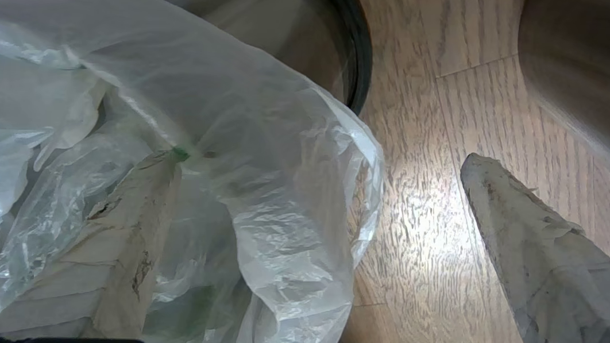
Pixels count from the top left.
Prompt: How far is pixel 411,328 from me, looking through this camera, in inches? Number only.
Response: 21.8

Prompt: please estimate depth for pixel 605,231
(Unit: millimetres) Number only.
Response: 417

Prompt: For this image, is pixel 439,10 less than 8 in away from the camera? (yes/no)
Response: No.

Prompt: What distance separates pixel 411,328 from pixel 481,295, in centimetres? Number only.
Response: 11.9

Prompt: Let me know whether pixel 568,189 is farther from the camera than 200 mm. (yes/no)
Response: Yes.

